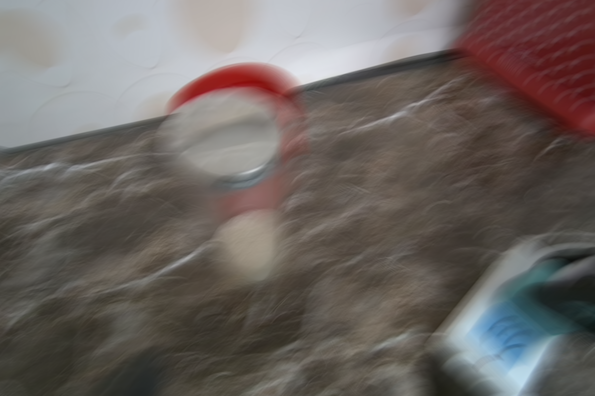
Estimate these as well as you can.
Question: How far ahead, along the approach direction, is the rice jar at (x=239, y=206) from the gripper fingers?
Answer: Approximately 0.082 m.

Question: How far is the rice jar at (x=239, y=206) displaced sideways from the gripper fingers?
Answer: 0.029 m left.

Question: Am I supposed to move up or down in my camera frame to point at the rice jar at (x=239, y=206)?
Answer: Up.

